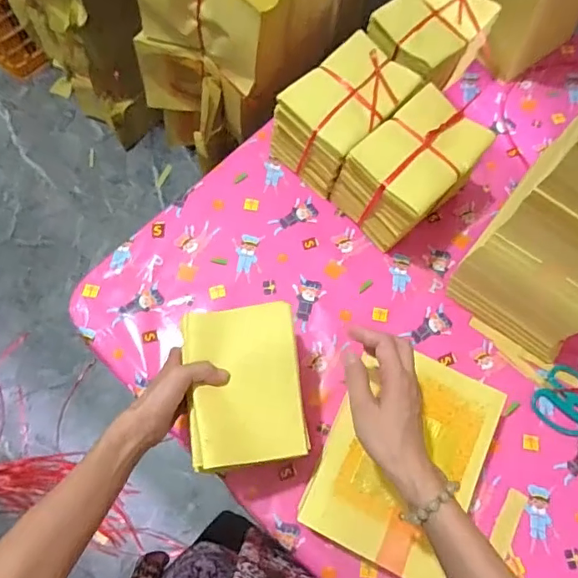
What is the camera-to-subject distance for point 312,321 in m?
0.677

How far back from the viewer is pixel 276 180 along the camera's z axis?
75.1cm

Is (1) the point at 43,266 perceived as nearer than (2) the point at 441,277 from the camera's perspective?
No

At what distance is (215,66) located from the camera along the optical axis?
833 mm

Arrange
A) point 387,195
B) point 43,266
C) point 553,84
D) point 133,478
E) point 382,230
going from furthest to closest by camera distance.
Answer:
point 43,266 → point 133,478 → point 553,84 → point 382,230 → point 387,195

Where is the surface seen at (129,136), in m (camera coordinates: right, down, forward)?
(-0.507, -0.486, 1.571)

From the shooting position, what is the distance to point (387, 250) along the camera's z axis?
71.9 centimetres

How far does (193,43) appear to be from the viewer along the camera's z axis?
2.674ft

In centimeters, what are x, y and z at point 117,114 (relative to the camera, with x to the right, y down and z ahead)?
(-52.1, -52.9, 149.6)

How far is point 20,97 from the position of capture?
1.622 meters

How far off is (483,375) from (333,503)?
27.4 centimetres

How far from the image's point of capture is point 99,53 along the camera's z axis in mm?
1299

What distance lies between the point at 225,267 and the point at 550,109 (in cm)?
60.7

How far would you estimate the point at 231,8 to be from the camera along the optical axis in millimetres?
702

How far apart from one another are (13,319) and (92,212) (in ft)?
1.261

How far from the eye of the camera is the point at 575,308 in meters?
0.559

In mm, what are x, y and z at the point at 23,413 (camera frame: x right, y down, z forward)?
(-716, 337, 1331)

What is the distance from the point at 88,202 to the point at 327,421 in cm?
120.0

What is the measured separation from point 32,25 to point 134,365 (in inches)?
52.02

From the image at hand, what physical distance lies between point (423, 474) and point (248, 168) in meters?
0.517

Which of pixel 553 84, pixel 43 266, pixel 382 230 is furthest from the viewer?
pixel 43 266

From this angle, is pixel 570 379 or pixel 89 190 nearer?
pixel 570 379
